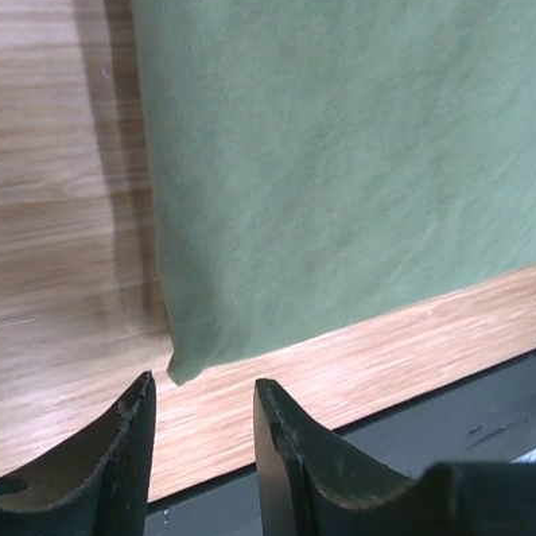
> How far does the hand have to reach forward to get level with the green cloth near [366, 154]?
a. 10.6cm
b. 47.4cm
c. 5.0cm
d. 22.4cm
c
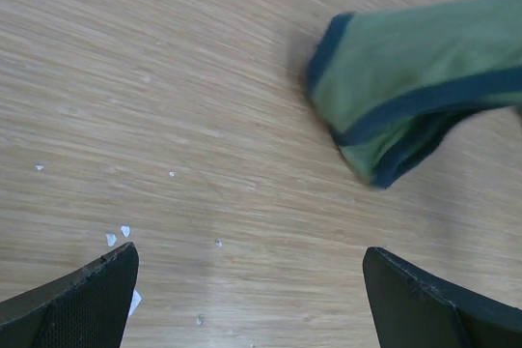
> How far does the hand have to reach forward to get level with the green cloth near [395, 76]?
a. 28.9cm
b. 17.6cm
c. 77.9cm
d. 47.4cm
b
